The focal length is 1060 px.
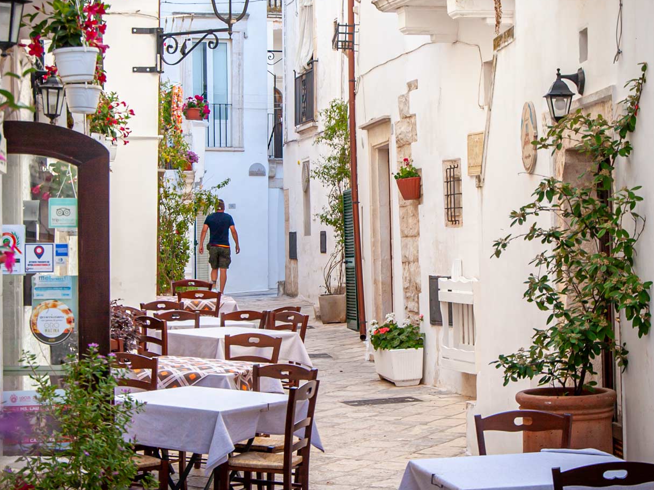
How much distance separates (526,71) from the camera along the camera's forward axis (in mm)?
7808

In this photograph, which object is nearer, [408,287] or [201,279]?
[408,287]

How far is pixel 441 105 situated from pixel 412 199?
1.39 m

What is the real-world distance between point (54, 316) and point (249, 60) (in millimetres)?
21449

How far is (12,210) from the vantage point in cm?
587

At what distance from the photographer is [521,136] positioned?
7.79 m

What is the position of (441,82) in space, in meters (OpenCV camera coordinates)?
(1.29, -1.84, 11.86)

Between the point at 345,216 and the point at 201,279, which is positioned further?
the point at 201,279

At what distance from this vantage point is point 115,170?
43.9 feet

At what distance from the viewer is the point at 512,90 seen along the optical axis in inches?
319

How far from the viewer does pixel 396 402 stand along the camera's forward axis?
1102 centimetres

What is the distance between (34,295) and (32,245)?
279 mm

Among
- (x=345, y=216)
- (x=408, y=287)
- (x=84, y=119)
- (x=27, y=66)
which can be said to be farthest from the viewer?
(x=345, y=216)

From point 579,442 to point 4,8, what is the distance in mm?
3795

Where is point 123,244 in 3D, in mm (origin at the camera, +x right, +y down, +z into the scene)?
(-2543, -4, 13226)

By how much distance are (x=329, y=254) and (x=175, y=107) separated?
3944mm

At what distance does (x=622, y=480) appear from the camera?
410 cm

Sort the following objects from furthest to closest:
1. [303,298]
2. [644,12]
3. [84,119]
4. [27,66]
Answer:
1. [303,298]
2. [84,119]
3. [27,66]
4. [644,12]

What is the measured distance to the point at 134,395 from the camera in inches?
273

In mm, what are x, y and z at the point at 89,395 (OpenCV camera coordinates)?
(-1050, 667, 4687)

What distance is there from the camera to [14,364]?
18.9 feet

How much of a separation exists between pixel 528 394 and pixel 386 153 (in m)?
8.99

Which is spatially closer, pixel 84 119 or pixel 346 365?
pixel 84 119
